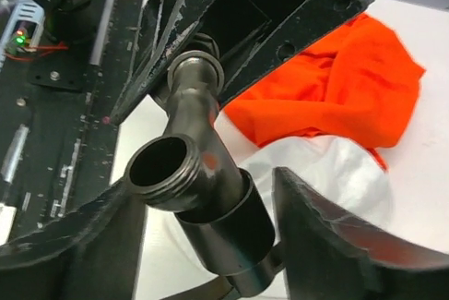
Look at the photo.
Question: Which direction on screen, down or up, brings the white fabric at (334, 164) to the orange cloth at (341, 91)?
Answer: up

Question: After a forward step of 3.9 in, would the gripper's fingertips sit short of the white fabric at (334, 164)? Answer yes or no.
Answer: yes

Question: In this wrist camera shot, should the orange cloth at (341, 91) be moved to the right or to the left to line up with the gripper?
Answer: left

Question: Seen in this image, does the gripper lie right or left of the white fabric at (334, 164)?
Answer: left

